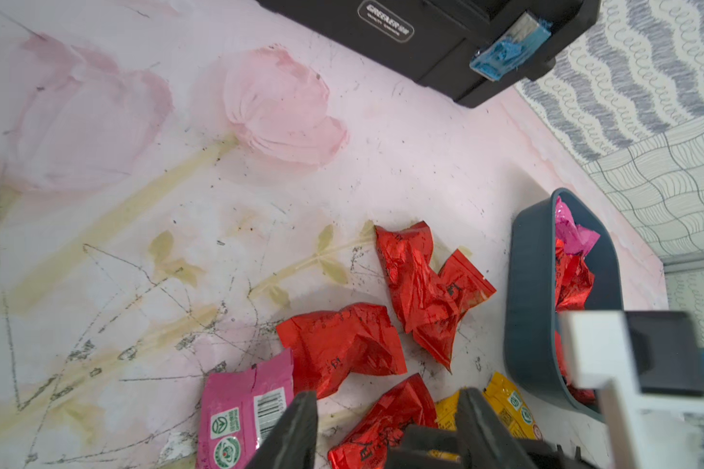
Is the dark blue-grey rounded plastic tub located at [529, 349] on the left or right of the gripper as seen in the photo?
Right
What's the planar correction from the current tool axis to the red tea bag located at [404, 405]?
Right by 1.3 cm / down by 14.3 cm
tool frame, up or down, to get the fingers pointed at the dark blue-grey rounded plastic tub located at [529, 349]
Down
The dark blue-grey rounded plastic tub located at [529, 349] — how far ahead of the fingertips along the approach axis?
17.9 cm
